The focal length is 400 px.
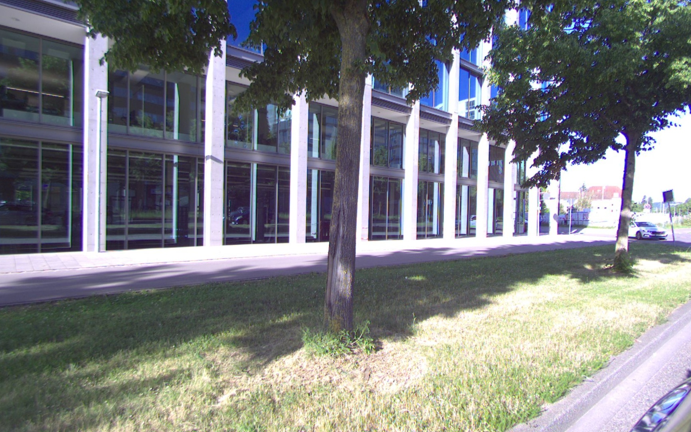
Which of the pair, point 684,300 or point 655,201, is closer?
point 684,300

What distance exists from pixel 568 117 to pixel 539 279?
4.08 metres

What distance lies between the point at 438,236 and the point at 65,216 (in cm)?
1845

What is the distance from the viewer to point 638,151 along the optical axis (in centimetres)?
1096

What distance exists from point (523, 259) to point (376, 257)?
185 inches

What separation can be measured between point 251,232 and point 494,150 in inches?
840

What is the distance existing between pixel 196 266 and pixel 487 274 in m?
7.11

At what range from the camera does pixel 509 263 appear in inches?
466

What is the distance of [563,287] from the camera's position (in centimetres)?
777

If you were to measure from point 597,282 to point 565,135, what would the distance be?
454cm

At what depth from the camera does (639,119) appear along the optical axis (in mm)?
10486

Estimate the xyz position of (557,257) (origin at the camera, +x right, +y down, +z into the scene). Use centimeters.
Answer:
(722, 135, 1366)

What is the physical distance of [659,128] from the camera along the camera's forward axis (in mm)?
11932

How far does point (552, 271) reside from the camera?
10.5m

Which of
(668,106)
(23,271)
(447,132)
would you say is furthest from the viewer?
(447,132)

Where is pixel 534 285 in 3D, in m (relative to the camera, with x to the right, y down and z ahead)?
(3.80, 1.35, 8.03)

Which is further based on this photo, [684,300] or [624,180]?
[624,180]

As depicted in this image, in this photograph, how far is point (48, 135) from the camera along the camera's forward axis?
12.5 metres

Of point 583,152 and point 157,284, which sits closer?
point 157,284

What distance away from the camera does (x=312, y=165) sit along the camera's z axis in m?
19.3

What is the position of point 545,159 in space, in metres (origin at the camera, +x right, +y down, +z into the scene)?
(5.97, -1.61, 11.90)

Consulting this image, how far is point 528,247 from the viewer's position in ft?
63.1

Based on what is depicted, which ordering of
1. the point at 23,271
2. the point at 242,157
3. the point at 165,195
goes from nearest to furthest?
the point at 23,271 → the point at 165,195 → the point at 242,157
